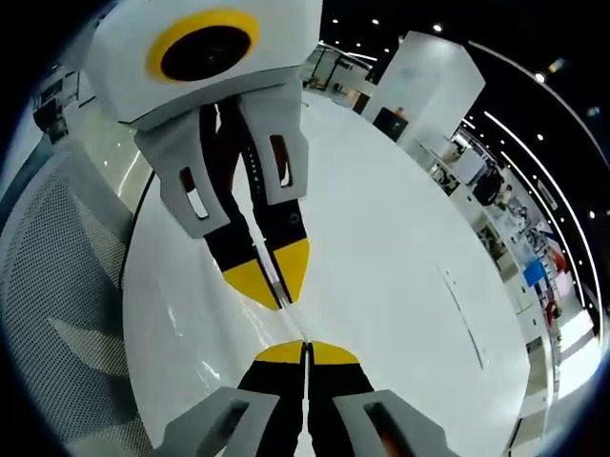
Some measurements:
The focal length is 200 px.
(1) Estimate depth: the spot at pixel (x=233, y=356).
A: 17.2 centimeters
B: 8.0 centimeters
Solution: A
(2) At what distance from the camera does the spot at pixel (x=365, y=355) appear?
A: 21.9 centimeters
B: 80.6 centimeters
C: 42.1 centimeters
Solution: A
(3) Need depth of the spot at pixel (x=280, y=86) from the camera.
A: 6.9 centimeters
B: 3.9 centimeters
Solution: A
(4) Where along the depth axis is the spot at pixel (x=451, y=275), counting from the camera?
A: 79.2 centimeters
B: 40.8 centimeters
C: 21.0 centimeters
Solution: B
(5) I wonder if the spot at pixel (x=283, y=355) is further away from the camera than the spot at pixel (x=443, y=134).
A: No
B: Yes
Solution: A
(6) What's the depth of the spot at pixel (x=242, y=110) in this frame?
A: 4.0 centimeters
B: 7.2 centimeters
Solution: B
